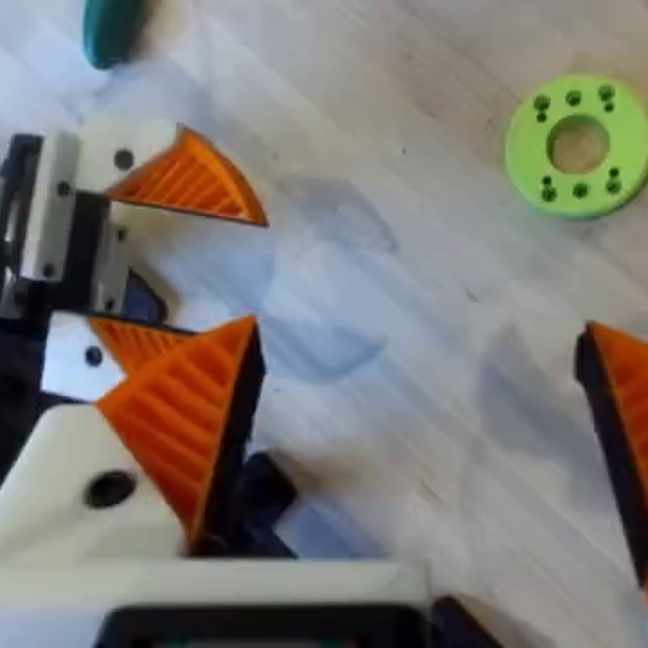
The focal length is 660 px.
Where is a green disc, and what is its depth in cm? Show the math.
Pixel: (580, 98)
Opposite edges: (581, 76), (581, 218)
Span in the image = 218 - 76 = 142 px
Physical span ≈ 8.7 cm
Depth = focal length * physical span / span in the image = 660 * 8.7 / 142 = 40.4 cm
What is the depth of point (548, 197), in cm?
41.9
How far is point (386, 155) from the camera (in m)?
0.464
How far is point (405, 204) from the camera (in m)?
0.461
